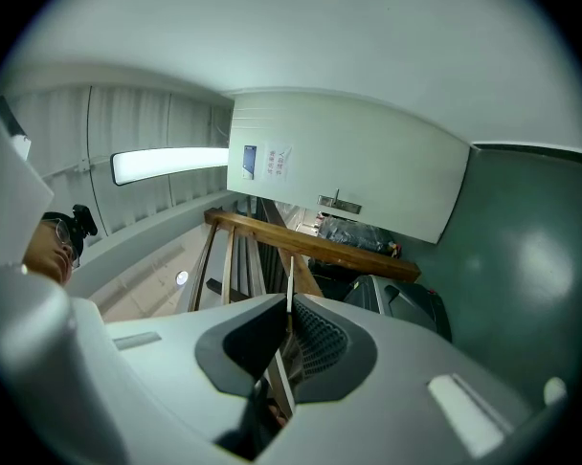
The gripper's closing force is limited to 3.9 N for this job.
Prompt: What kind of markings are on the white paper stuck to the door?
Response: Reddish-pink printed characters

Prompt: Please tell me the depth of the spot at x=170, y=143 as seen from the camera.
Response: 102.3 centimeters

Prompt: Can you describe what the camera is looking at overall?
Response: A wide fisheye view shows an indoor space with a pale door, white walls and a wooden railing running across the middle. The white and black gripper fills the lower part of the view, and part of a person's face with glasses is visible at the left edge. A dark green surface takes up the right side.

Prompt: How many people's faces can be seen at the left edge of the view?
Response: One face is partly visible there.

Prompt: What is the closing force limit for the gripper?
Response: The closing force limit is 3.9 N.

